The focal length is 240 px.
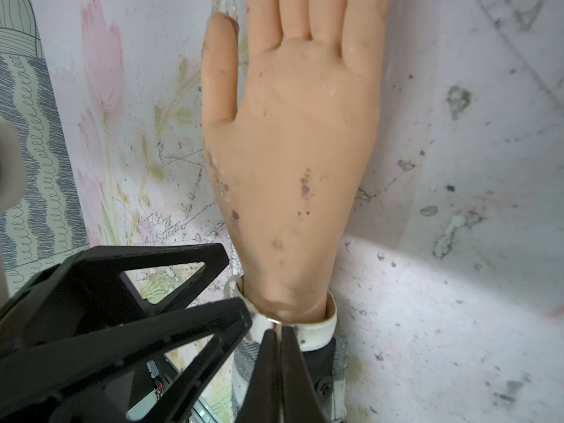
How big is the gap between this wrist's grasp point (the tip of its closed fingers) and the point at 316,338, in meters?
0.03

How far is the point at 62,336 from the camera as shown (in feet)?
0.33

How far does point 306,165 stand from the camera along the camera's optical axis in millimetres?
89

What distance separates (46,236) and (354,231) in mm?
626

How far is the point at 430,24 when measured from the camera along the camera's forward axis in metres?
0.09

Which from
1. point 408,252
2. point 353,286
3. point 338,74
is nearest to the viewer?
point 338,74

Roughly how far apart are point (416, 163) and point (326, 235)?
0.05 metres

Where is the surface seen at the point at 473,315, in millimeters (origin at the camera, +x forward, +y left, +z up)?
(103, -80, -41)

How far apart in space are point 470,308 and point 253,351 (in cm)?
9.7

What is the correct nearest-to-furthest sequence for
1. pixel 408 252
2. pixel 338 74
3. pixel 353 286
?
pixel 338 74 → pixel 408 252 → pixel 353 286

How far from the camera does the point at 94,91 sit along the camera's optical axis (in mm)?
290

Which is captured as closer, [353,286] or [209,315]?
[209,315]

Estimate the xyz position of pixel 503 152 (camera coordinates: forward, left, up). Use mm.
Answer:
(85, -77, 19)

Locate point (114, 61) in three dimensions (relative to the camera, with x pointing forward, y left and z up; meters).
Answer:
(0.239, 0.175, 0.146)

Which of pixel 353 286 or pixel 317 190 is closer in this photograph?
pixel 317 190

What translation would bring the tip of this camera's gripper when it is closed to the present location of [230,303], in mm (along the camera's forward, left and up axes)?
(5, 20, 12)

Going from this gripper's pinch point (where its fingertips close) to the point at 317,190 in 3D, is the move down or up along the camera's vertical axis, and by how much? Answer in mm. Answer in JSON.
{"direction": "up", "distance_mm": 56}

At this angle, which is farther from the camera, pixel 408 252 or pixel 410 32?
pixel 408 252

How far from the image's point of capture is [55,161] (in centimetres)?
45.3

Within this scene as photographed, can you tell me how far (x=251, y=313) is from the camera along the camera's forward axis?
4.46 inches

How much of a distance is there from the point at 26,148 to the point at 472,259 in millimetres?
644

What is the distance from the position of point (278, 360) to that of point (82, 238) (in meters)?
0.63

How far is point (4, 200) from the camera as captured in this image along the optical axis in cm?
9.5

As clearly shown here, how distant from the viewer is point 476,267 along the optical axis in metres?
0.10

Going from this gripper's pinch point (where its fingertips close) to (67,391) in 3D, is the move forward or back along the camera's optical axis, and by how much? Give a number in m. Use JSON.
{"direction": "back", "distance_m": 0.026}

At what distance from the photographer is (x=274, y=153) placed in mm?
95

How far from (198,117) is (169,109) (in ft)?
0.14
